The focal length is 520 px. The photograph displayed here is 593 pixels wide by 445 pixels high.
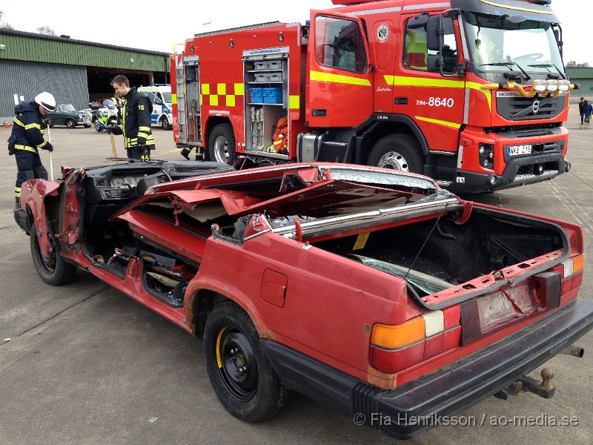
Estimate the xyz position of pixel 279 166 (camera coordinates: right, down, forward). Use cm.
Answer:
(-9, -30, 279)

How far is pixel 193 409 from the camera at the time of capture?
2902 millimetres

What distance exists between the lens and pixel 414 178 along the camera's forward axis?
349cm

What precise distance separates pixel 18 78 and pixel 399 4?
29.2 meters

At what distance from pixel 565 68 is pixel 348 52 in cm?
315

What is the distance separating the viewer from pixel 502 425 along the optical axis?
9.07 ft

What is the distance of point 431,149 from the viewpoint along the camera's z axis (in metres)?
7.14

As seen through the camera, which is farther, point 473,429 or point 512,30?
point 512,30

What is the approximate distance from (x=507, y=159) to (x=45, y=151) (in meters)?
12.8

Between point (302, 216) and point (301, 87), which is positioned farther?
point (301, 87)

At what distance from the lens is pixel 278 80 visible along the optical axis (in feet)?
28.9

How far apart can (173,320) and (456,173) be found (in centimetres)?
484

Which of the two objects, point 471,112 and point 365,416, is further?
point 471,112

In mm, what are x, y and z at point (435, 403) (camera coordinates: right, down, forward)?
(547, 714, 2061)

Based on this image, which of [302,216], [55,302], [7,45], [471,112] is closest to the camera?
[302,216]

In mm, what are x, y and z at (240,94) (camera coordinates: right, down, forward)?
(-1032, -2358, 9648)

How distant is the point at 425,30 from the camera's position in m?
7.04

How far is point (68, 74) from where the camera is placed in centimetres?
3388

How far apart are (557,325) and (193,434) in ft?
6.45

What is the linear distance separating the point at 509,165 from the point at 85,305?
17.3 feet

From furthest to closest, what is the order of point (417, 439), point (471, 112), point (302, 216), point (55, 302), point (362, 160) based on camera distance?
point (362, 160)
point (471, 112)
point (55, 302)
point (302, 216)
point (417, 439)

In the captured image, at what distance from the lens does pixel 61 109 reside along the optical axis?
27.7 meters

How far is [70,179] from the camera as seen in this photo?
13.8 feet
